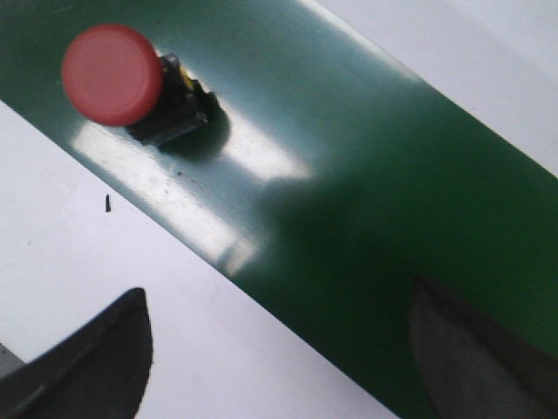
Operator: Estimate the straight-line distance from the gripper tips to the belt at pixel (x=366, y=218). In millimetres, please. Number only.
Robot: 124
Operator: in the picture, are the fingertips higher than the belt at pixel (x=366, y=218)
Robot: no
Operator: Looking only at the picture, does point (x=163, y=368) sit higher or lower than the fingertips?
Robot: lower
